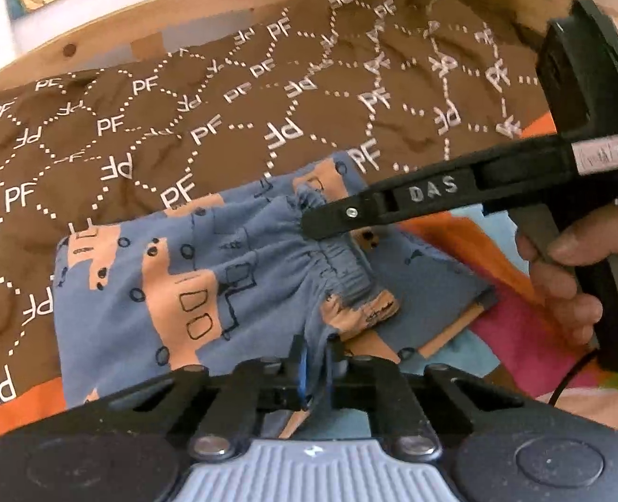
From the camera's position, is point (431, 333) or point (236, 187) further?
point (236, 187)

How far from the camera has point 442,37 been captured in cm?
31.8

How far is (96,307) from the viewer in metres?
0.161

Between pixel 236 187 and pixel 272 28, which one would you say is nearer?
pixel 236 187

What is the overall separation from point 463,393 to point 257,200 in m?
0.173

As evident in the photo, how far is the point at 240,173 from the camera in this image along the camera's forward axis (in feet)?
0.886

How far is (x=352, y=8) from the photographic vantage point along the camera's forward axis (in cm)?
39.3

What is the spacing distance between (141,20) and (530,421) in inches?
21.36

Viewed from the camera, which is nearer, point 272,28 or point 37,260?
point 37,260

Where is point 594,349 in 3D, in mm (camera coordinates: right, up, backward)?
(158, -53, -140)

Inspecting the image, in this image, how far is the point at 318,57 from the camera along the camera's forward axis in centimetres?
38.2

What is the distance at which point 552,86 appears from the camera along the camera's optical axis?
0.461 feet

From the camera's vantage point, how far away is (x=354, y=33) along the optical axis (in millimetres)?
385

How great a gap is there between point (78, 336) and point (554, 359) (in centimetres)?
26.7

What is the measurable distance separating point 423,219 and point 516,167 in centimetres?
13.9

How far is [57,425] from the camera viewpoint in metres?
0.055

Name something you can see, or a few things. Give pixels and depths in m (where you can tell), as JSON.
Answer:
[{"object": "gathered elastic waistband", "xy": [344, 272]}, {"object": "brown blanket", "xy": [75, 159], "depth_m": 0.275}]

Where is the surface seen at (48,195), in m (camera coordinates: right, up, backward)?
(-0.223, 0.049, -0.236)
